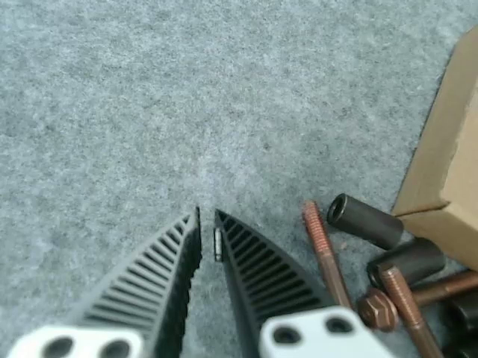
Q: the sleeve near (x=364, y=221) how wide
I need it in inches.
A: 0.6 in
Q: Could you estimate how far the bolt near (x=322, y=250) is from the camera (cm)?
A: 16.0 cm
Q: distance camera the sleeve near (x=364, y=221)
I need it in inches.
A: 6.4 in
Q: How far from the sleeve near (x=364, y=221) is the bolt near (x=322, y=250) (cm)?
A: 2.5 cm
